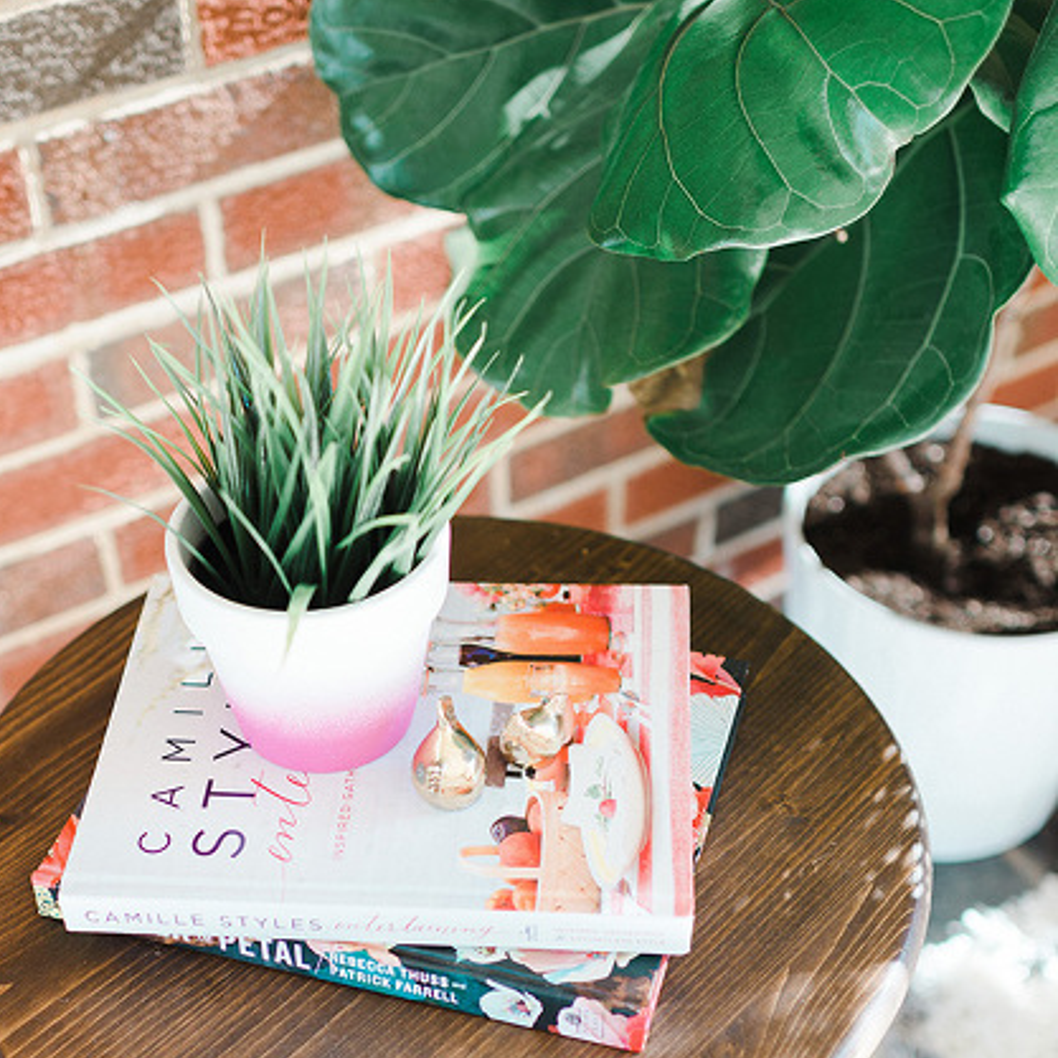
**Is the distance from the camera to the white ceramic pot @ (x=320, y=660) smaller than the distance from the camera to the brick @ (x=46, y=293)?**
yes

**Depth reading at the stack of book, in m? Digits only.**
0.902

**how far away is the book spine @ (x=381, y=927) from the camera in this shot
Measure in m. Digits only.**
0.897

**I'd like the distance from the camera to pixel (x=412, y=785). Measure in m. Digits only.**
0.943

